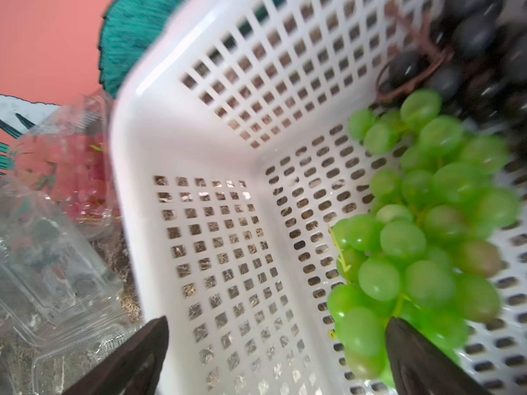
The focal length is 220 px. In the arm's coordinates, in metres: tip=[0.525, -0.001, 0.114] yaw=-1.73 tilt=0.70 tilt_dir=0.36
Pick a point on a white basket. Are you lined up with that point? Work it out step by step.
White basket: pixel (208, 185)
Going straight down, the gripper lands at: (317, 288)
Error right in the picture ≈ -0.064 m
Error up in the picture ≈ 0.070 m
Picture right, in the arm's axes = (cos(yaw), sin(yaw)) = (cos(-1.73), sin(-1.73)) = (-0.159, -0.987)
Picture up, in the arm's axes = (-sin(yaw), cos(yaw)) = (0.987, -0.159)
Move = error right * picture right + error up * picture up = -0.064 * (-0.159, -0.987) + 0.070 * (0.987, -0.159) = (0.079, 0.052) m
New position = tip + move = (0.525, -0.001) + (0.079, 0.052) = (0.604, 0.051) m
Distance to move = sqrt(0.079^2 + 0.052^2) = 0.095 m
Lined up (within 0.02 m)? 0.095 >= 0.02, so no
